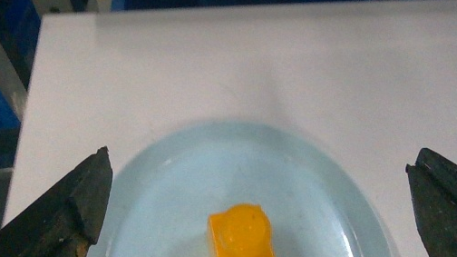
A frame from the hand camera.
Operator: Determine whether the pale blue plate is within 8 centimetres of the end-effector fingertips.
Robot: No.
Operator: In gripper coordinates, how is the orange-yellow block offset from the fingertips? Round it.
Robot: 0 centimetres to the left, 8 centimetres down and 4 centimetres forward.
